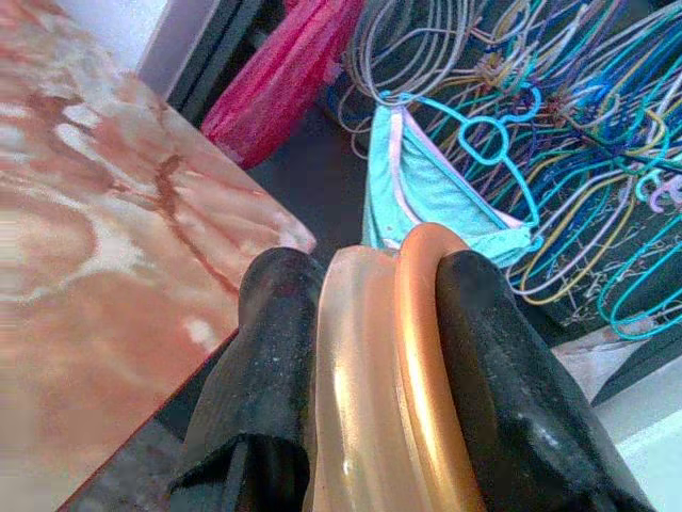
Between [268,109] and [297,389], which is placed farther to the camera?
[268,109]

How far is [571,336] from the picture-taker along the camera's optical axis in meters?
0.565

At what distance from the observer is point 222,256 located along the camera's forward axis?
292 mm

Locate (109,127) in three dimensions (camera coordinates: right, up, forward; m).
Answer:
(-0.174, 0.095, 0.315)

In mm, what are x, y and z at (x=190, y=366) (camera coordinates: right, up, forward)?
(-77, -54, 213)

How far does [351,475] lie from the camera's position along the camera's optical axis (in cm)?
6.7

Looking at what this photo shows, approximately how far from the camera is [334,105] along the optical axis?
0.552m

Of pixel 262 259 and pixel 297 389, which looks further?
pixel 262 259

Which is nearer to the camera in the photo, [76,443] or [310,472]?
[310,472]

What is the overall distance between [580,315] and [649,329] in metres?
0.086

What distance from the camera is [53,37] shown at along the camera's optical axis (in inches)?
13.85

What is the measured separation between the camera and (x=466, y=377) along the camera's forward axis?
6.8cm

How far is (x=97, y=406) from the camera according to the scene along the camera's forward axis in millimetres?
170

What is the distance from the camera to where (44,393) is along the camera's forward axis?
0.161m

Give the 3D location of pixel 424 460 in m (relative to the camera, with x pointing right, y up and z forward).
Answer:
(0.012, -0.030, 0.065)

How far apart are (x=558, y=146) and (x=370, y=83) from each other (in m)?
0.227

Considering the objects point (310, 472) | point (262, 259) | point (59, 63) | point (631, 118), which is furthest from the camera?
point (631, 118)

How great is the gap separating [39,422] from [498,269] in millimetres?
165

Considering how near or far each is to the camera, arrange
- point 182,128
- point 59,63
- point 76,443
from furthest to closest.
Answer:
point 182,128 > point 59,63 > point 76,443

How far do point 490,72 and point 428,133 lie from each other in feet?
0.303

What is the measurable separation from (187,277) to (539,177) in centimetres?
40.5

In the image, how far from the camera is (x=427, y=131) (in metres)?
0.507

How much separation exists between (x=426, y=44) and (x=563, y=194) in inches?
9.12
